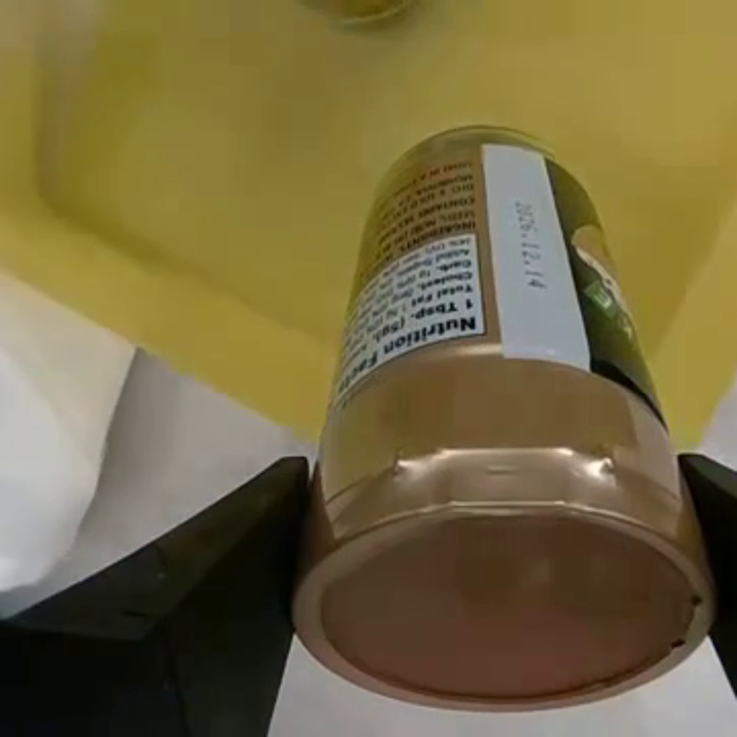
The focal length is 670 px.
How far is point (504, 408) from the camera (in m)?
0.09
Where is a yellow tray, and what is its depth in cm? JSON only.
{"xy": [144, 146], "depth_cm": 24.8}
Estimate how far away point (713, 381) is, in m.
0.20
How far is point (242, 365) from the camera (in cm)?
21.1
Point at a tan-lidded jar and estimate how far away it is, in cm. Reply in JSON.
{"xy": [502, 590], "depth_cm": 8.8}
